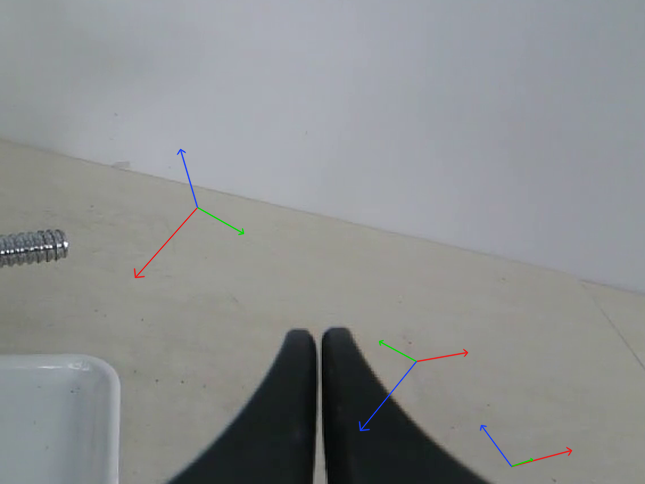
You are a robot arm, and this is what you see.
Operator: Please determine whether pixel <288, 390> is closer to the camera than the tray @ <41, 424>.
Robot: yes
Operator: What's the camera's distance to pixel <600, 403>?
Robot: roughly 49.8 cm
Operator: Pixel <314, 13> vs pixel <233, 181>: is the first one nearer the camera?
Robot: yes
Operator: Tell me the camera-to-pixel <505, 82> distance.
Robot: roughly 60.8 cm
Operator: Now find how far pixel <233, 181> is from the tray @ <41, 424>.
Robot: roughly 39.4 cm
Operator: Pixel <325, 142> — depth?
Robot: roughly 65.6 cm
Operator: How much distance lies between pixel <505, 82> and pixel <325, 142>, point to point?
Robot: roughly 21.0 cm
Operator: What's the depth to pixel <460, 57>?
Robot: roughly 59.8 cm
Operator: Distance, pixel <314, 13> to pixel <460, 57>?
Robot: roughly 16.3 cm
